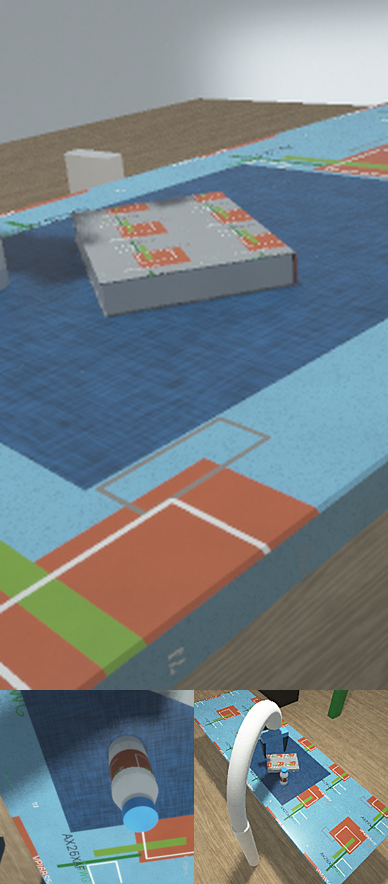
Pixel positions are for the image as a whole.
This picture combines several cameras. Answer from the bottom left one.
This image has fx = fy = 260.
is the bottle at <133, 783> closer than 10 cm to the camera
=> no
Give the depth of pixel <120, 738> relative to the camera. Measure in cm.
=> 30.7 cm
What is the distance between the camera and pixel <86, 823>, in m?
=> 0.393 m
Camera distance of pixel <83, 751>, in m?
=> 0.322 m
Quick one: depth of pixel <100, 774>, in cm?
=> 34.2 cm
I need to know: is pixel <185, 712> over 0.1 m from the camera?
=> yes
